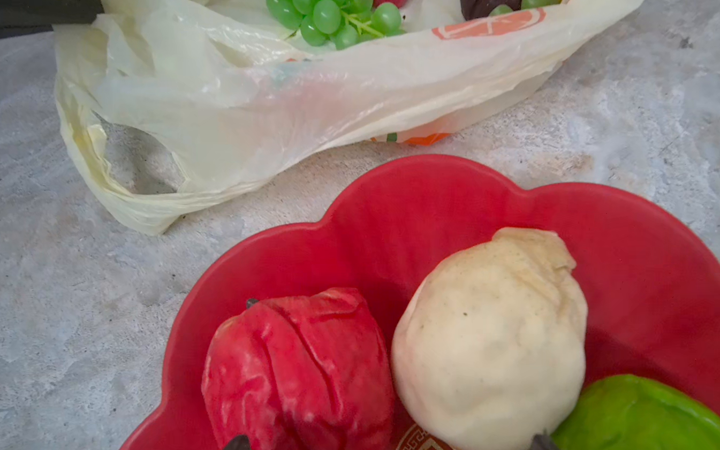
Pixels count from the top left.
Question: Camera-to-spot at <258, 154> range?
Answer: 18 cm

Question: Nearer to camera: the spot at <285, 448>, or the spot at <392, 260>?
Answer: the spot at <285, 448>

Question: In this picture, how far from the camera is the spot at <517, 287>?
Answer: 12 cm

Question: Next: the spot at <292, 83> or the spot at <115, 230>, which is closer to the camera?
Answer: the spot at <292, 83>

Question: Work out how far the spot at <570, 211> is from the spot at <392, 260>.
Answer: 8 cm

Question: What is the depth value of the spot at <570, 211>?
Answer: 15 cm

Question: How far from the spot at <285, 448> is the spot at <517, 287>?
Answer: 9 cm

